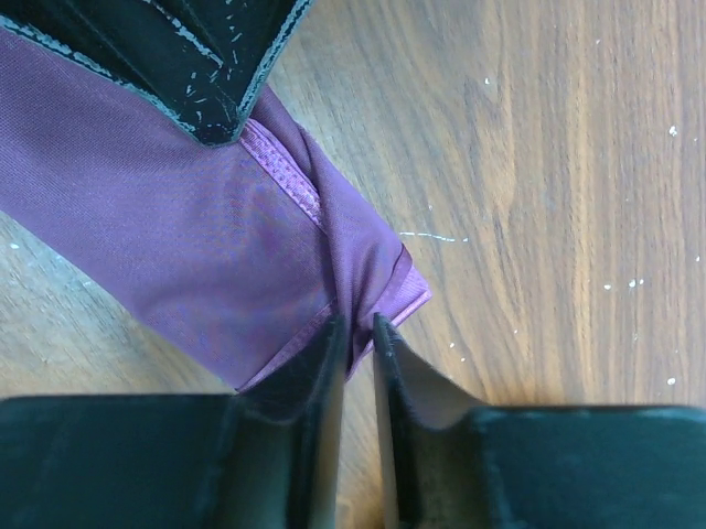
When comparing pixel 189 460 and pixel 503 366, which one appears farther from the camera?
pixel 503 366

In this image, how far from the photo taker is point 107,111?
0.418 feet

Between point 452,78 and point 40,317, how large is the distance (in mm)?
173

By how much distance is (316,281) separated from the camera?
15.5cm

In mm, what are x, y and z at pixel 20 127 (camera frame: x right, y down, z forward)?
(-97, -41, 122)

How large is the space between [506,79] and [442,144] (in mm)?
38

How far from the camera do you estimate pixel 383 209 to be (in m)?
0.177

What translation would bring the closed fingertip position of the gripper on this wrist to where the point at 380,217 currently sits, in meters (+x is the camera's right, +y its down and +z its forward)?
(0.008, -0.038, 0.013)

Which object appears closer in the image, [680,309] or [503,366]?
[503,366]

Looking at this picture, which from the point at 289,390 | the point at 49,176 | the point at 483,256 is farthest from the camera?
the point at 483,256

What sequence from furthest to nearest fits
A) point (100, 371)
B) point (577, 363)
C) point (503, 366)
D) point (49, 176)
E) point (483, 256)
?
point (577, 363), point (503, 366), point (483, 256), point (100, 371), point (49, 176)

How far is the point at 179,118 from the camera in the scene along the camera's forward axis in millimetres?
122

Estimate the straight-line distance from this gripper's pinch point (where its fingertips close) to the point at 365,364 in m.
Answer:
0.053

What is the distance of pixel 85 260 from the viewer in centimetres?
13.8

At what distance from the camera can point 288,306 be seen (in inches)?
6.17

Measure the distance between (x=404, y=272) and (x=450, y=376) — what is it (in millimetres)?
78

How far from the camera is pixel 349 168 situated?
0.546ft

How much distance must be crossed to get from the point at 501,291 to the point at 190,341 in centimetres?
14.2

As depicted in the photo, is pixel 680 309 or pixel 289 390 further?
pixel 680 309

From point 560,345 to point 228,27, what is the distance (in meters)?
0.222

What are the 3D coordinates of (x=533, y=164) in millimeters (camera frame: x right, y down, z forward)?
(77, -48, 195)

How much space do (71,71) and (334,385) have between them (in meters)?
0.115

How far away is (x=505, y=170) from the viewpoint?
19.1cm

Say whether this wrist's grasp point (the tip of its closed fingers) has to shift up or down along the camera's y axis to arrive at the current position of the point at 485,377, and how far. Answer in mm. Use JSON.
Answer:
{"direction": "down", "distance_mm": 38}

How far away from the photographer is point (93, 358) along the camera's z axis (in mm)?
155

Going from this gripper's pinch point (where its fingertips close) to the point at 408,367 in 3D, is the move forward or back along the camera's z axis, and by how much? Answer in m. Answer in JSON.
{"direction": "back", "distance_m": 0.054}

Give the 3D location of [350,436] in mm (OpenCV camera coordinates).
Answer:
(-6, 79, 207)
